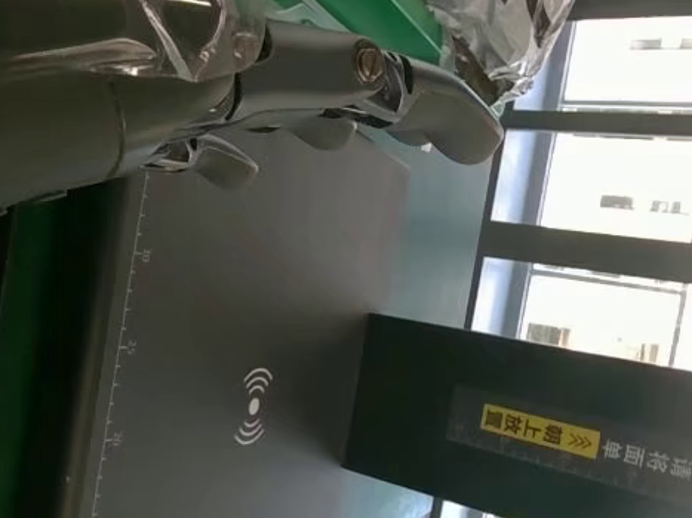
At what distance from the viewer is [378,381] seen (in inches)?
21.55

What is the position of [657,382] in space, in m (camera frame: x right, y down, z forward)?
(0.226, 0.090, 0.462)

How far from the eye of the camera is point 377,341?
55.3cm

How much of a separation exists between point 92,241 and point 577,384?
14.27 inches

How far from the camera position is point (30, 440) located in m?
0.300

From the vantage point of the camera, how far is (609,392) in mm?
473

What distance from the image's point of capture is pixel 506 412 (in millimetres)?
500

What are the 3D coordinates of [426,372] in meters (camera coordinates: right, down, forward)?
(0.066, 0.095, 0.530)

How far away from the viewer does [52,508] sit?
0.295 metres

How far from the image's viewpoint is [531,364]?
1.630 ft

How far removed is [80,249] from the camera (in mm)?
297

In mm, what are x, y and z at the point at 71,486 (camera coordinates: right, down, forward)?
(-132, 109, 295)

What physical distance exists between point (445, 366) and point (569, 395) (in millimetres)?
99

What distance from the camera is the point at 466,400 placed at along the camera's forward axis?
1.683 feet
